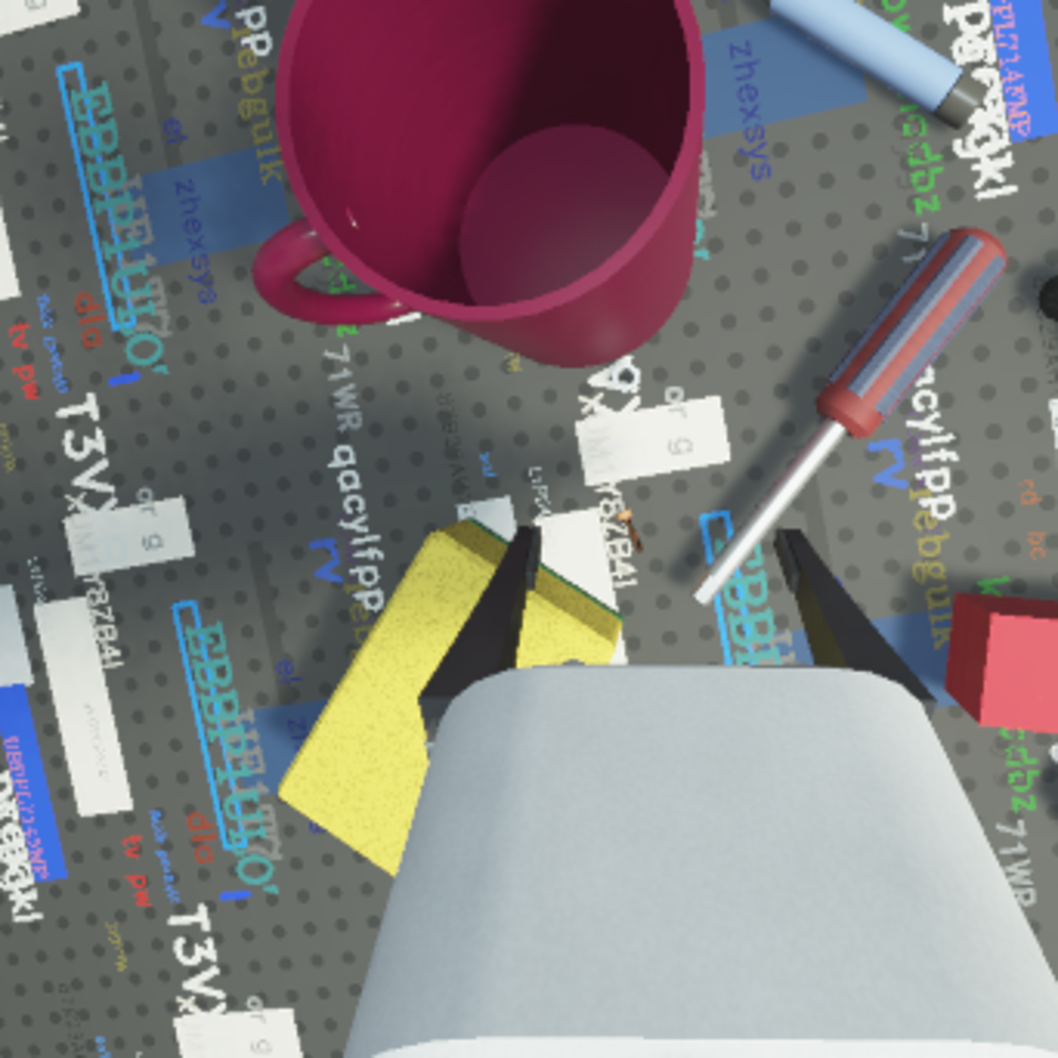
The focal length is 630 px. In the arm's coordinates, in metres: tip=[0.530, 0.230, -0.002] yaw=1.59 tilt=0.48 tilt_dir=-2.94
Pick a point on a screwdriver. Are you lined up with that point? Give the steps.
Screwdriver: pixel (877, 375)
Going straight down, the gripper lands at: (665, 501)
Error right in the image ≈ 0.068 m
Error up in the image ≈ 0.045 m
Image right, in the arm's axes = (cos(yaw), sin(yaw)) = (cos(1.59), sin(1.59)) = (-0.019, 1.000)
Image up, in the arm's axes = (-sin(yaw), cos(yaw)) = (-1.000, -0.019)
Move = error right × image right + error up × image up = 0.068 × (-0.019, 1.000) + 0.045 × (-1.000, -0.019) = (-0.046, 0.067) m
Target = tip + move = (0.530, 0.230) + (-0.046, 0.067) = (0.484, 0.297) m
Distance to move = √((-0.046)² + 0.067²) = 0.081 m
Lined up (within 0.02 m)? 0.081 ≥ 0.02, so no
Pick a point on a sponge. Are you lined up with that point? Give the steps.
Sponge: pixel (375, 700)
Going straight down, the gripper lands at: (665, 501)
Error right in the image ≈ -0.097 m
Error up in the image ≈ -0.066 m
Image right, in the arm's axes = (cos(yaw), sin(yaw)) = (cos(1.59), sin(1.59)) = (-0.019, 1.000)
Image up, in the arm's axes = (-sin(yaw), cos(yaw)) = (-1.000, -0.019)
Move = error right × image right + error up × image up = -0.097 × (-0.019, 1.000) + (-0.066) × (-1.000, -0.019) = (0.068, -0.096) m
Target = tip + move = (0.530, 0.230) + (0.068, -0.096) = (0.598, 0.134) m
Distance to move = √(0.068² + (-0.096)²) = 0.118 m
Lined up (within 0.02 m)? 0.118 ≥ 0.02, so no
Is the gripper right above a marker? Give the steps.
Marker: pixel (858, 35)
Going straight down, the gripper lands at: (665, 501)
Error right in the image ≈ 0.062 m
Error up in the image ≈ 0.157 m
Image right, in the arm's axes = (cos(yaw), sin(yaw)) = (cos(1.59), sin(1.59)) = (-0.019, 1.000)
Image up, in the arm's axes = (-sin(yaw), cos(yaw)) = (-1.000, -0.019)
Move = error right × image right + error up × image up = 0.062 × (-0.019, 1.000) + 0.157 × (-1.000, -0.019) = (-0.158, 0.059) m
Target = tip + move = (0.530, 0.230) + (-0.158, 0.059) = (0.372, 0.289) m
Distance to move = √((-0.158)² + 0.059²) = 0.169 m
Lined up (within 0.02 m)? 0.169 ≥ 0.02, so no
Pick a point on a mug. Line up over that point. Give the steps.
Mug: pixel (493, 119)
Going straight down, the gripper lands at: (665, 501)
Error right in the image ≈ -0.059 m
Error up in the image ≈ 0.130 m
Image right, in the arm's axes = (cos(yaw), sin(yaw)) = (cos(1.59), sin(1.59)) = (-0.019, 1.000)
Image up, in the arm's axes = (-sin(yaw), cos(yaw)) = (-1.000, -0.019)
Move = error right × image right + error up × image up = -0.059 × (-0.019, 1.000) + 0.130 × (-1.000, -0.019) = (-0.129, -0.061) m
Target = tip + move = (0.530, 0.230) + (-0.129, -0.061) = (0.401, 0.169) m
Distance to move = √((-0.129)² + (-0.061)²) = 0.143 m
Lined up before the move (within 0.02 m)? 0.143 ≥ 0.02, so no
